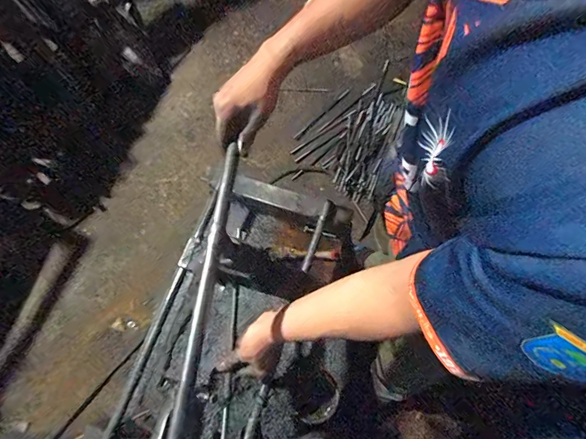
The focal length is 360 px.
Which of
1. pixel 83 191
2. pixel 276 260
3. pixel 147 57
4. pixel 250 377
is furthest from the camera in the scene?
pixel 147 57

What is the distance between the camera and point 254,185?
69.9 centimetres

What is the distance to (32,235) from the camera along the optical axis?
1350 millimetres

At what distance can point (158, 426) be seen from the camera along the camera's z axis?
1.652ft

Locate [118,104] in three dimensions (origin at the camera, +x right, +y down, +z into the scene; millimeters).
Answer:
(-748, -490, 1576)

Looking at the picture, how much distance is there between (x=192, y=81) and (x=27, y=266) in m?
1.001

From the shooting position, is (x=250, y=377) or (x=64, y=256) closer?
(x=250, y=377)

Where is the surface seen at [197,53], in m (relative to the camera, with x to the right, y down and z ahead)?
(-0.433, -0.753, 1.670)

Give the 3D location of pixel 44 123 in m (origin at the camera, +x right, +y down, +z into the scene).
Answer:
(-0.918, -0.350, 1.359)

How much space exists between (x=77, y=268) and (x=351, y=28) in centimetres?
134.7

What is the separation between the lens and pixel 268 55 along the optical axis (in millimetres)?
469

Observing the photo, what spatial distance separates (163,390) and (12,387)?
103.1cm

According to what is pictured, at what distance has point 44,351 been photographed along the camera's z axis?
125.1 centimetres

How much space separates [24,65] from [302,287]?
48.88 inches

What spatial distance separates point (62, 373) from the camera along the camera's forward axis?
123.9cm

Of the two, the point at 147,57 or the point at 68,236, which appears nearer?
the point at 68,236

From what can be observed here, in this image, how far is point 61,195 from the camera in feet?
4.641

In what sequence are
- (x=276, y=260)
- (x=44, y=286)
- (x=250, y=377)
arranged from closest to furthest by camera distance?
(x=250, y=377), (x=276, y=260), (x=44, y=286)

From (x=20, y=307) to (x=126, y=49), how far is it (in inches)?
43.10

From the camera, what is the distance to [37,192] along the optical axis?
136.3 centimetres

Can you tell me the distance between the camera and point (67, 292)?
1340 millimetres

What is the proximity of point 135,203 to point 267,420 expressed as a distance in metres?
1.137
